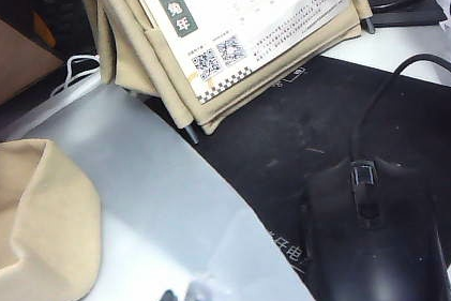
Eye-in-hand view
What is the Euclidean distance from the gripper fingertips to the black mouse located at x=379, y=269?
5.0 inches
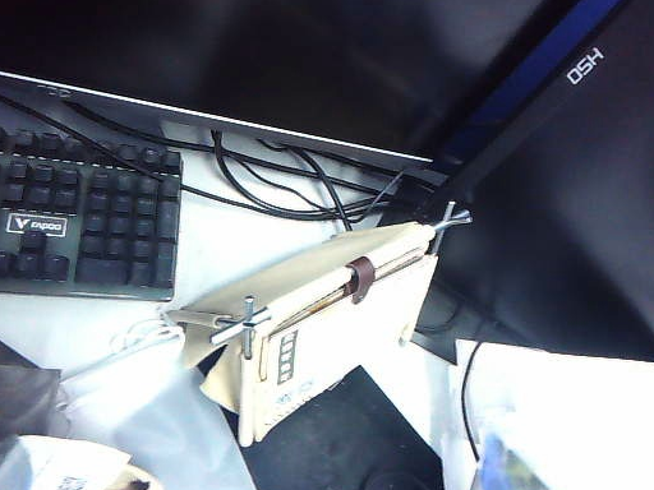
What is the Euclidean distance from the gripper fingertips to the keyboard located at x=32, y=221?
17.0 inches
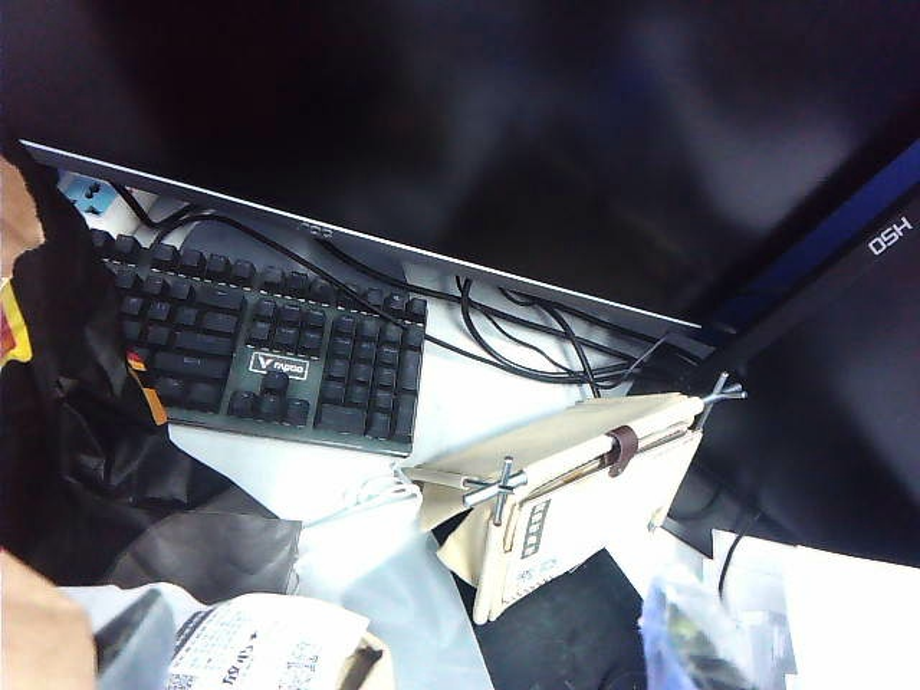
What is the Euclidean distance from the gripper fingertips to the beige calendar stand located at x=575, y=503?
14.9 inches
